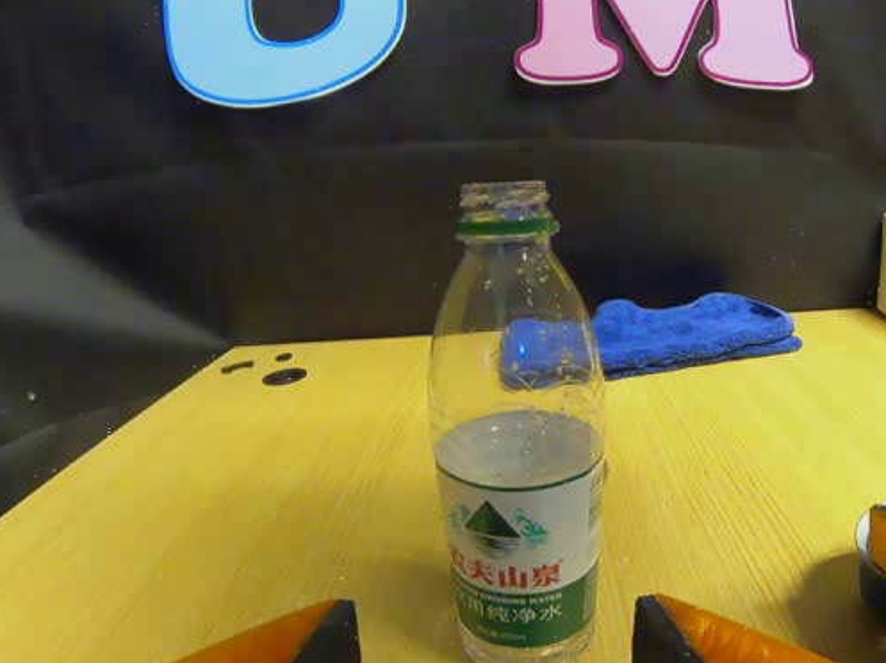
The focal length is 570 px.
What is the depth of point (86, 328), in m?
0.628
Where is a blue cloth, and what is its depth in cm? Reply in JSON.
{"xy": [717, 330], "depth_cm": 55.9}
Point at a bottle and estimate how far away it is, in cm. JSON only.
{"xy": [512, 348], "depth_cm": 16.6}
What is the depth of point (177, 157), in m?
0.563
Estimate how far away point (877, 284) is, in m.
0.649
